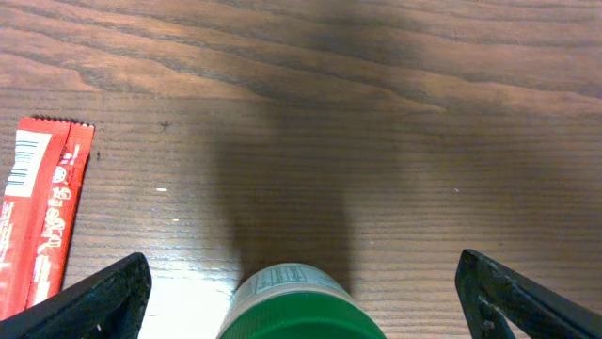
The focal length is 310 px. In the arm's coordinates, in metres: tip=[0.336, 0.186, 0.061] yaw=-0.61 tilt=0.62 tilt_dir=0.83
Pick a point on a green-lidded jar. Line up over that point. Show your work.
Green-lidded jar: at (292, 304)
Where the gripper would land: (291, 268)
Offset right in the picture ~ -0.002 m
Offset up in the picture ~ -0.006 m
Picture right, in the arm's axes = (cos(yaw), sin(yaw)) = (cos(-0.61), sin(-0.61)) = (0.820, -0.573)
Picture up, in the arm's axes = (-sin(yaw), cos(yaw)) = (0.573, 0.820)
Move = offset right * picture right + offset up * picture up = -0.002 * (0.820, -0.573) + (-0.006) * (0.573, 0.820) = (-0.005, -0.004) m
Target = tip + move = (0.336, 0.186) + (-0.005, -0.004) = (0.331, 0.182) m
Distance to move = sqrt((-0.005)**2 + (-0.004)**2) = 0.006 m
Already lined up (within 0.02 m)? 0.006 < 0.02, so yes
